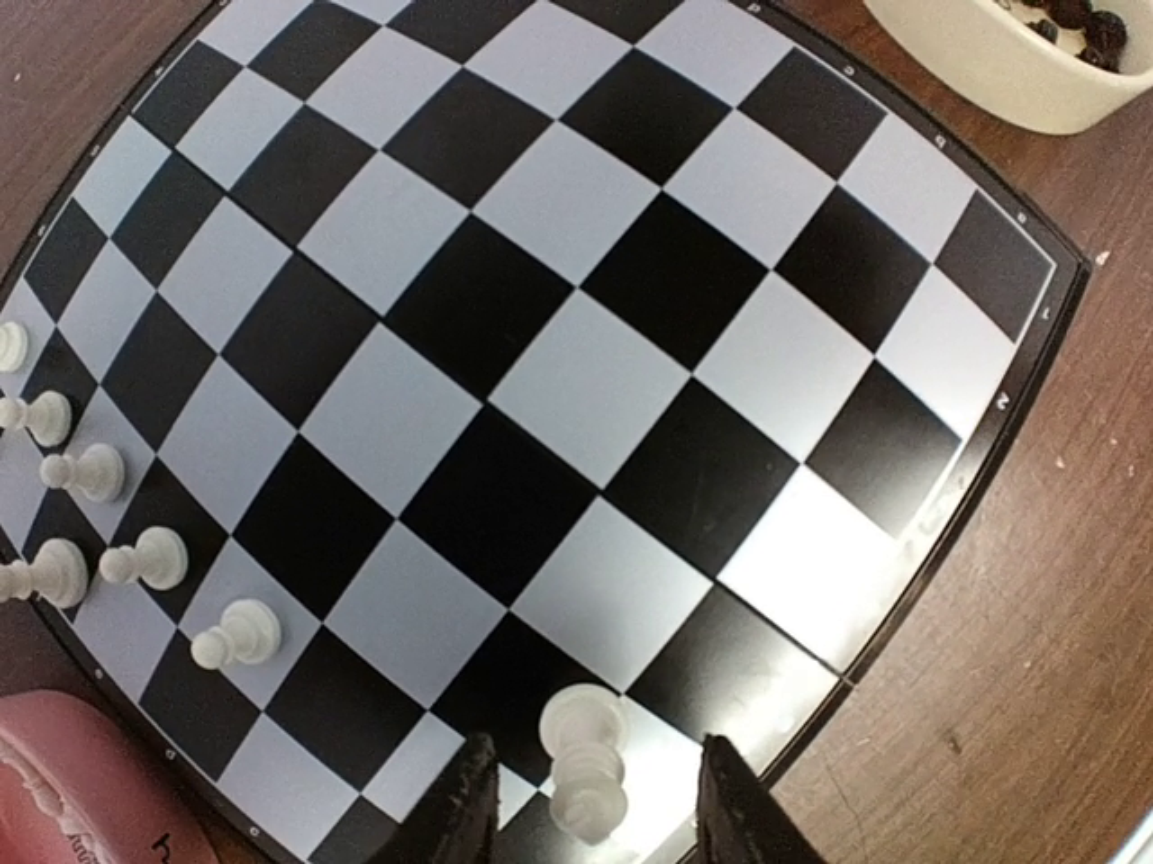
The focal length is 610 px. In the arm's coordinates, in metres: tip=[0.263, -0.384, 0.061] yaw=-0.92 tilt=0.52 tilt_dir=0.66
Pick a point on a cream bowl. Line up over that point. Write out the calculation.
Cream bowl: pixel (1009, 72)
Going straight down, the gripper lands at: (599, 762)
Gap right in the picture ~ 0.124 m
Gap up in the picture ~ 0.172 m
Picture right, in the arm's axes = (cos(yaw), sin(yaw)) = (cos(-0.92), sin(-0.92)) = (0.606, -0.796)
Picture up, in the arm's axes = (-sin(yaw), cos(yaw)) = (0.796, 0.606)
Move = gap right * picture right + gap up * picture up = 0.124 * (0.606, -0.796) + 0.172 * (0.796, 0.606) = (0.212, 0.006) m
New position = tip + move = (0.263, -0.384) + (0.212, 0.006) = (0.475, -0.378) m
Distance to move = sqrt(0.212**2 + 0.006**2) = 0.212 m
Lined up to begin with (within 0.02 m)? 0.212 >= 0.02, so no
